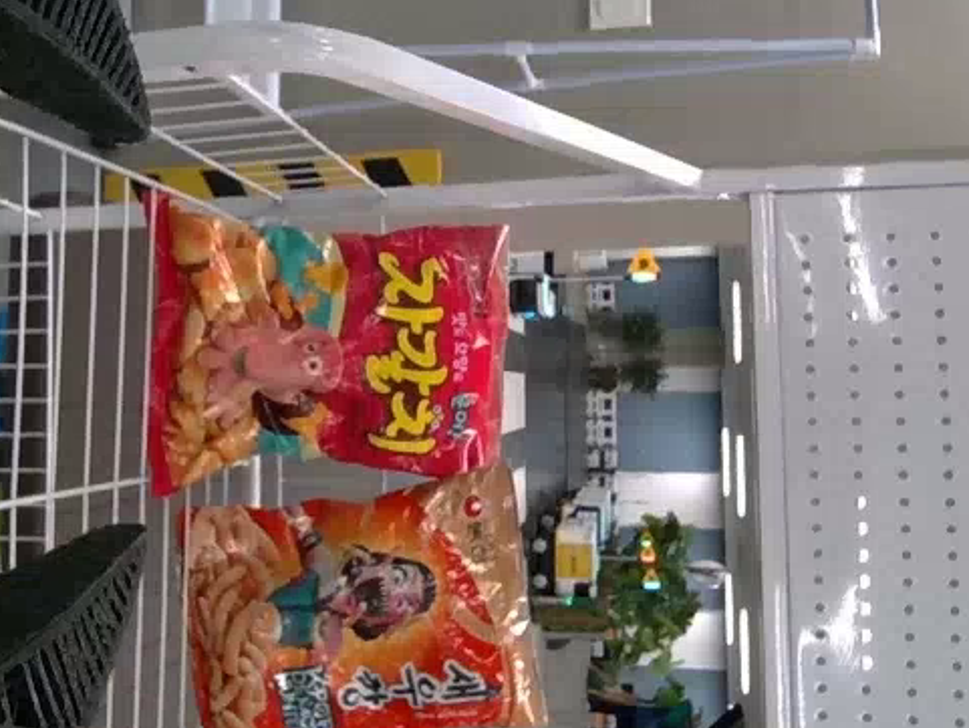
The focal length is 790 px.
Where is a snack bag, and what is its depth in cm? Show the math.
Location: (347, 622)
Edge pixels: (192, 642), (525, 595)
Span in the image = √((525 - 192)² + (642 - 595)²) = 336 px
Physical span ≈ 20.7 cm
Distance from the camera = focal length · physical span / span in the image = 790 · 20.7 / 336 = 48.7 cm
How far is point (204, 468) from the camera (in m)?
0.462
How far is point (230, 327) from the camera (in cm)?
44.8
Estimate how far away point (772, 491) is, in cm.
48.6
